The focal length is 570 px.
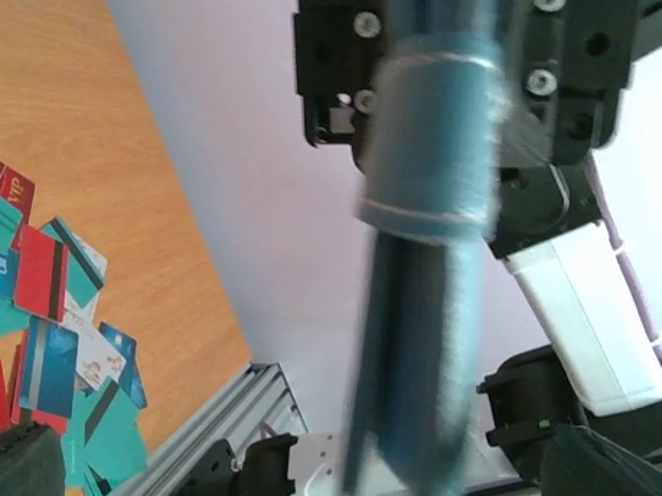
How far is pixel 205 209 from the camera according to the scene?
0.844 meters

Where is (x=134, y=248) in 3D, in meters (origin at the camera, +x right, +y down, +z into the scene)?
(-0.233, 0.001, 0.657)

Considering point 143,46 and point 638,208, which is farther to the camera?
point 143,46

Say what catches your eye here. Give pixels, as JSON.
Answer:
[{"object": "blurred holder", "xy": [426, 201]}]

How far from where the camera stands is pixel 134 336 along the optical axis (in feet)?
1.985

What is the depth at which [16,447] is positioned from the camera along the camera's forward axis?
0.255 feet

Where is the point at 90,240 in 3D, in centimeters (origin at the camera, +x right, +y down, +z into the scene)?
(-25.8, -0.9, 59.0)

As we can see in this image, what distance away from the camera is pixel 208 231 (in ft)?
2.792

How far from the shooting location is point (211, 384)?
0.709 m

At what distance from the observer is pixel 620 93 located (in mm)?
174

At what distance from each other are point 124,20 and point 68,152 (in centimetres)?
31.4

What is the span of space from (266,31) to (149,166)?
9.70 inches

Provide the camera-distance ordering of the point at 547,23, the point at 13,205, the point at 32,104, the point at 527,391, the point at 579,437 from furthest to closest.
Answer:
1. the point at 32,104
2. the point at 13,205
3. the point at 527,391
4. the point at 547,23
5. the point at 579,437

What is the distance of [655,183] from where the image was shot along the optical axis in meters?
0.683

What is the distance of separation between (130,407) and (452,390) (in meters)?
0.556

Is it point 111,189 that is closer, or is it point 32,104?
point 32,104

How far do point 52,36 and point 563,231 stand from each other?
2.012 ft

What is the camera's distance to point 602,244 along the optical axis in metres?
0.316
